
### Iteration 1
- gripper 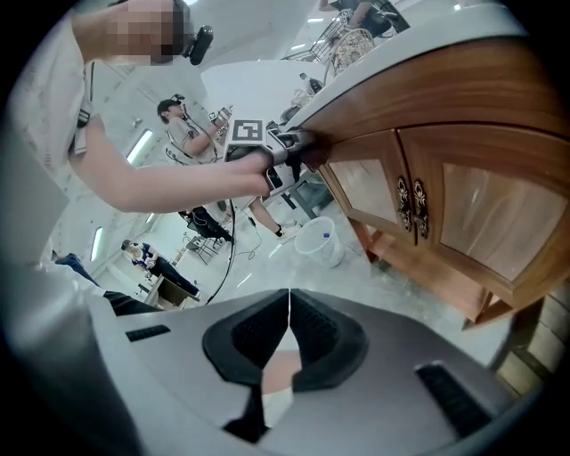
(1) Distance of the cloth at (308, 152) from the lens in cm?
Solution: 26.9
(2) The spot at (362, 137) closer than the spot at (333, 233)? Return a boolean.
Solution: true
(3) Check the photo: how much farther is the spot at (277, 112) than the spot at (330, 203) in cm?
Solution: 137.6

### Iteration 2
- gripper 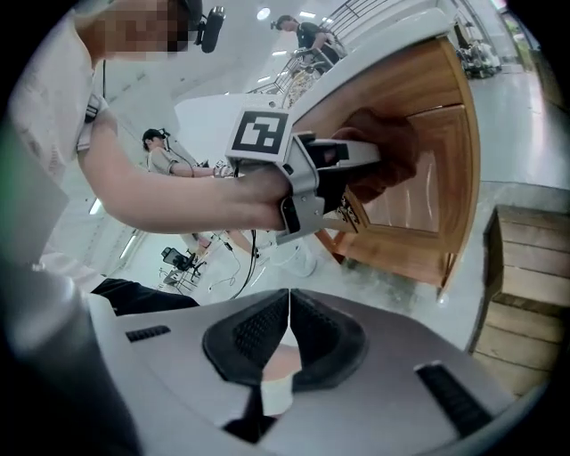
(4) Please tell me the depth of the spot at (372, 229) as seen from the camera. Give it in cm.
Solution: 32.6
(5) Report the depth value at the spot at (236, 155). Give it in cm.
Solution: 11.9

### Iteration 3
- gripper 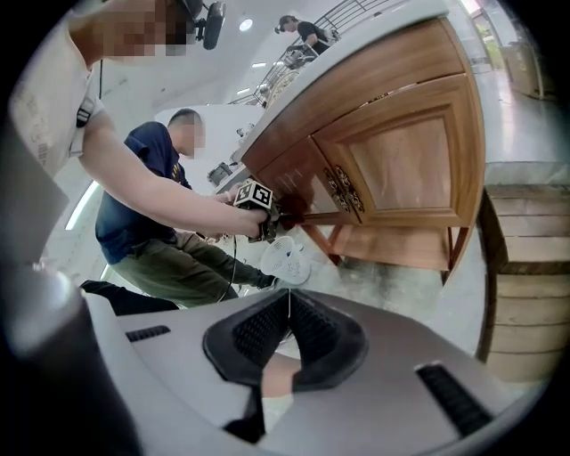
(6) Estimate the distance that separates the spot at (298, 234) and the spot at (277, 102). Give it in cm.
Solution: 108.3
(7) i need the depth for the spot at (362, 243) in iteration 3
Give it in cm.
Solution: 59.8
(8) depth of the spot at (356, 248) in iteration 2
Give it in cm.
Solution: 64.4
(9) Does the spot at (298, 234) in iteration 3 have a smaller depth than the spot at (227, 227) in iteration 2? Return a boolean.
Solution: false
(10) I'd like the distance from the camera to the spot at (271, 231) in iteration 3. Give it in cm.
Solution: 39.2
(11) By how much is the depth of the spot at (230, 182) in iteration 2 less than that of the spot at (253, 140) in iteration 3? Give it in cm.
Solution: 17.6
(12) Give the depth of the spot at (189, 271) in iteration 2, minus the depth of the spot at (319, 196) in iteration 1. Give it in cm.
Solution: 194.6
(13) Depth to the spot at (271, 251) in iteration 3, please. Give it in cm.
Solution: 91.4
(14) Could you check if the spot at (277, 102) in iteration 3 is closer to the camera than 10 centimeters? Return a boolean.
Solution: false
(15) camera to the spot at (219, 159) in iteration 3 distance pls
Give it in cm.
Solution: 295.7
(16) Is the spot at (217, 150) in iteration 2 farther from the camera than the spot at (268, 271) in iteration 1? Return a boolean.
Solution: true
